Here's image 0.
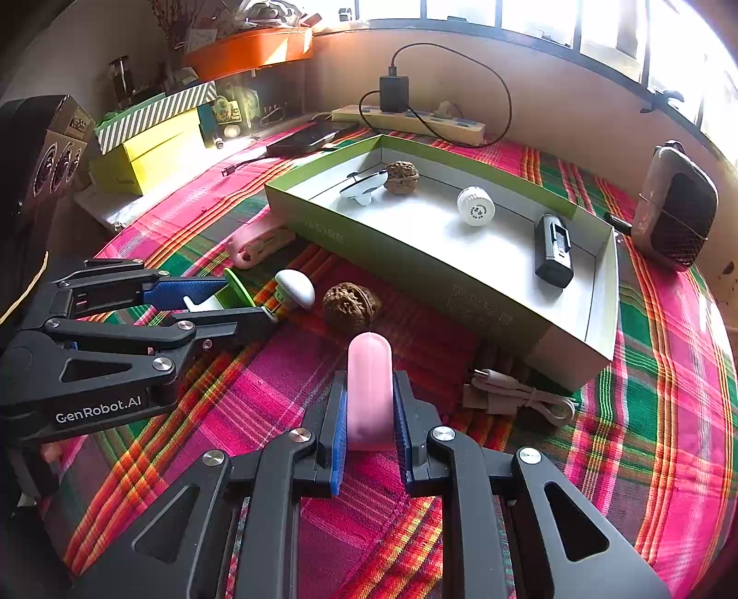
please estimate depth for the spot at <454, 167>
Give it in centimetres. around 22.9 centimetres
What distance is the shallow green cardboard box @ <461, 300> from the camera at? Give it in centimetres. around 13.5 centimetres
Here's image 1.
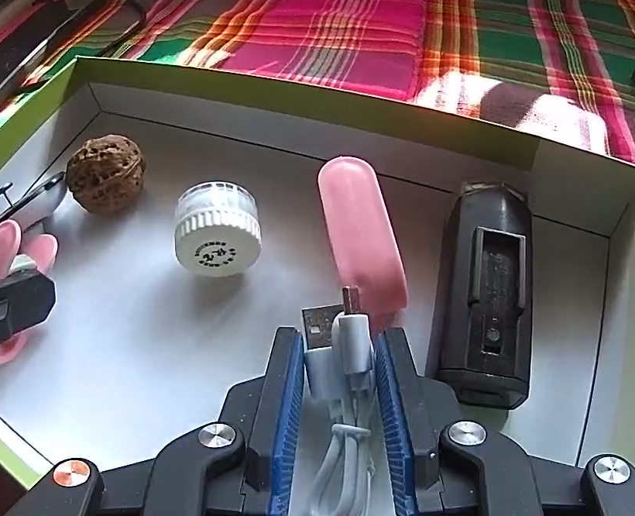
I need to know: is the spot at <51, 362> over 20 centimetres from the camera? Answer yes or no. no
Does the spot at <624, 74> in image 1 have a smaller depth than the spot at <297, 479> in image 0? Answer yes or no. no
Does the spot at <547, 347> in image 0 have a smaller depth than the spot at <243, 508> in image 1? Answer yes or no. no
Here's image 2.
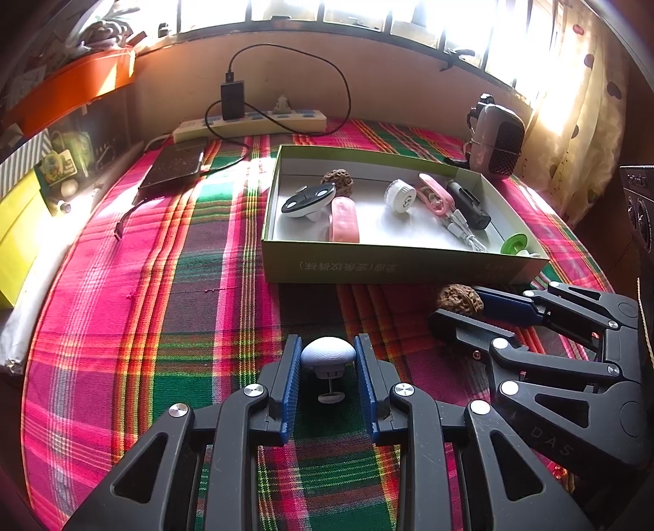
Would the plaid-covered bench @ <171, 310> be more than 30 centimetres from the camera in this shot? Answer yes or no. no
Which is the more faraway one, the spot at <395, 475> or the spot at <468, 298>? the spot at <468, 298>
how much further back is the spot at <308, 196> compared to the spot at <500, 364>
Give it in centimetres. around 10.5 centimetres
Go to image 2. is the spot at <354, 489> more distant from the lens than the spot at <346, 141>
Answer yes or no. no
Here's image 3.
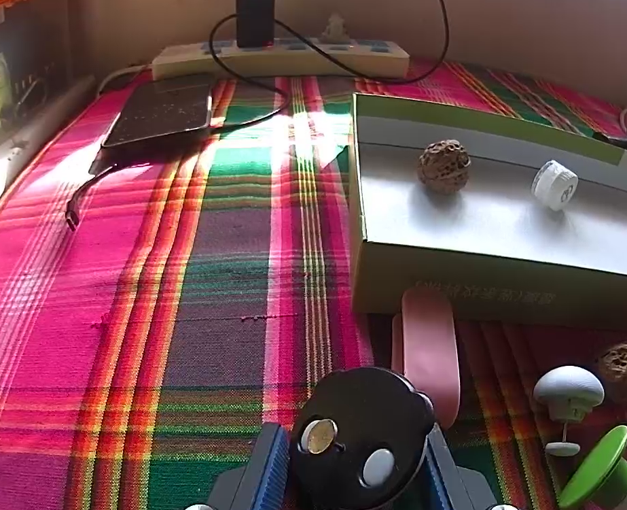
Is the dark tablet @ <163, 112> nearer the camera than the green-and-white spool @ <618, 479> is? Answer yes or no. no
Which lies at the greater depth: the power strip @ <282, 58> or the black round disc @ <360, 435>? the power strip
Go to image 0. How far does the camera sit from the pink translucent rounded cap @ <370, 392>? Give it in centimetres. around 10.7 centimetres
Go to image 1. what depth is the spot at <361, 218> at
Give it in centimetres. around 13.3 centimetres
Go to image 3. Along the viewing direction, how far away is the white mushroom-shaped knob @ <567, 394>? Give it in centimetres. around 11.2 centimetres
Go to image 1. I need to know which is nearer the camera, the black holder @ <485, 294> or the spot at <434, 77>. the black holder @ <485, 294>
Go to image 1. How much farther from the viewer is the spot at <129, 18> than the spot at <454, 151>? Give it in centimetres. around 14.8 centimetres
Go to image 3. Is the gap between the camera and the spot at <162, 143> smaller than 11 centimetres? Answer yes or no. no
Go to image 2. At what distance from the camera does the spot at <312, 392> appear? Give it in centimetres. around 11.8 centimetres
